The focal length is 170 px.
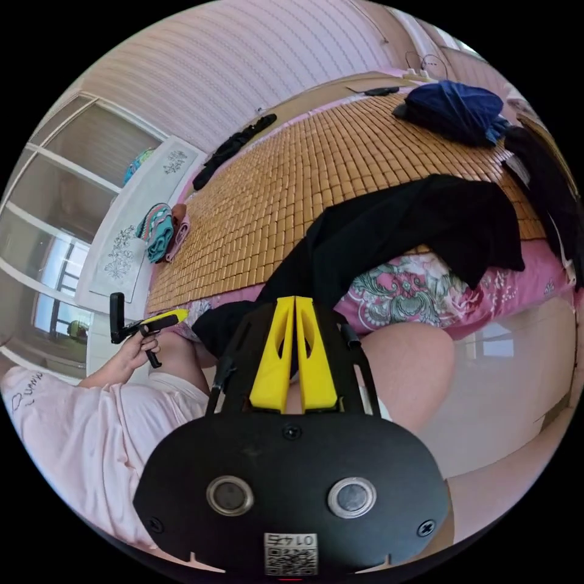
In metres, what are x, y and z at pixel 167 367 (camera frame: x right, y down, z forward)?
(-0.377, 0.209, 0.408)

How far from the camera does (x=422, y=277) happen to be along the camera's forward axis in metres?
0.204

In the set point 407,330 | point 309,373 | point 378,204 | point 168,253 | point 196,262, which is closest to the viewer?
point 309,373

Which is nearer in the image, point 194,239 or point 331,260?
point 331,260

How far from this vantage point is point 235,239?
1.529 ft

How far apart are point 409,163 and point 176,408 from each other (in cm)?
69.4

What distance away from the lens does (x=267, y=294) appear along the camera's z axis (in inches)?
12.51

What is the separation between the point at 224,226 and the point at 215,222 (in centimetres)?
9.3

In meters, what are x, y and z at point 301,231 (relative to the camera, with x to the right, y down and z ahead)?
(0.019, -0.139, 0.341)

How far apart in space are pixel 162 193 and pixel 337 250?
166.2 centimetres

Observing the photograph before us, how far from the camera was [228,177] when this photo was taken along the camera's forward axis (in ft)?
2.296

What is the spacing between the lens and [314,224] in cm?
30.1

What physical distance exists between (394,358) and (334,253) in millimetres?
170

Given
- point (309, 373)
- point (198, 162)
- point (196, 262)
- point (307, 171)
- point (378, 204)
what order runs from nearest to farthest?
point (309, 373) → point (378, 204) → point (307, 171) → point (196, 262) → point (198, 162)

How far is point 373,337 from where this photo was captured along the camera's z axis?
21.7 centimetres

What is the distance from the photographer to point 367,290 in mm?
247

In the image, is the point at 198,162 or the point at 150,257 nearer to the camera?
the point at 150,257

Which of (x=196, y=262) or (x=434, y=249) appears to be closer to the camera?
(x=434, y=249)

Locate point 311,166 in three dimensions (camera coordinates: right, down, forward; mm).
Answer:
(55, -369, 398)

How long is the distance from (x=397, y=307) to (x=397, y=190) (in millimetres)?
220

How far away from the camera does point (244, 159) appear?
0.686 meters

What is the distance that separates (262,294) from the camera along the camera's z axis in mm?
326

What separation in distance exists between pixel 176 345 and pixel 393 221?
714 millimetres
